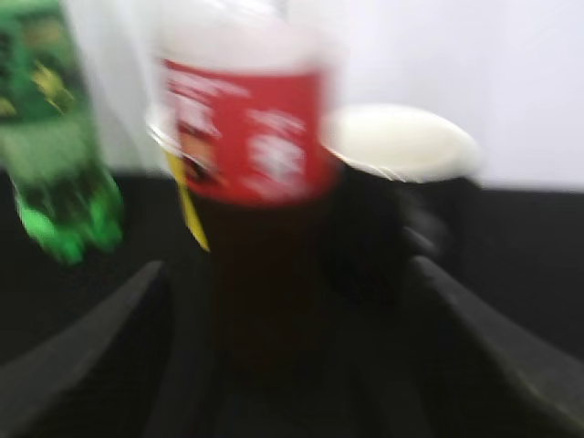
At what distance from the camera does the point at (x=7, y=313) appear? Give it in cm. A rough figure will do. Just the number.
29
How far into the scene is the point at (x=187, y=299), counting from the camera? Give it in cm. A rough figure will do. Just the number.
30
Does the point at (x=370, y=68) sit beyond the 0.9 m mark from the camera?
No.
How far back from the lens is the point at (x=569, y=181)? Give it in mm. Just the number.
420
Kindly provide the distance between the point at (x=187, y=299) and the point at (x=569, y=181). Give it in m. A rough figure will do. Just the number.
0.36
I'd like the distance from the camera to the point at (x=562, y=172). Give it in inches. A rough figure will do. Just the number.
16
